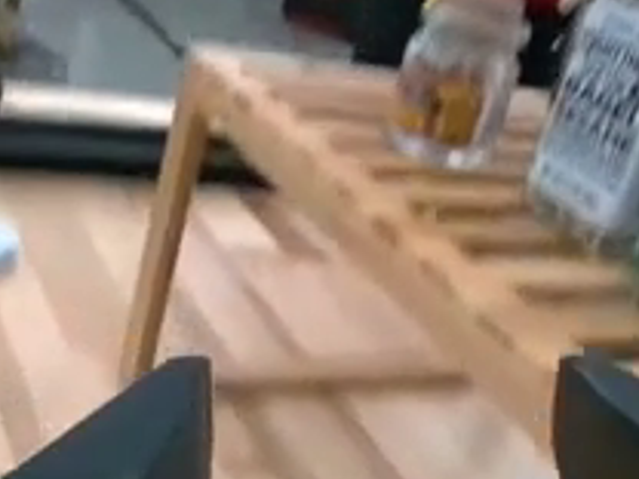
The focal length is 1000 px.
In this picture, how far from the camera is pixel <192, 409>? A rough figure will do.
Approximately 0.09 m.
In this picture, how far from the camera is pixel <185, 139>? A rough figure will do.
Approximately 0.42 m.
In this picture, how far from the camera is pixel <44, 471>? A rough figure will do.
Approximately 0.07 m.
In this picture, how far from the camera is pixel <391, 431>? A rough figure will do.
Approximately 0.50 m.
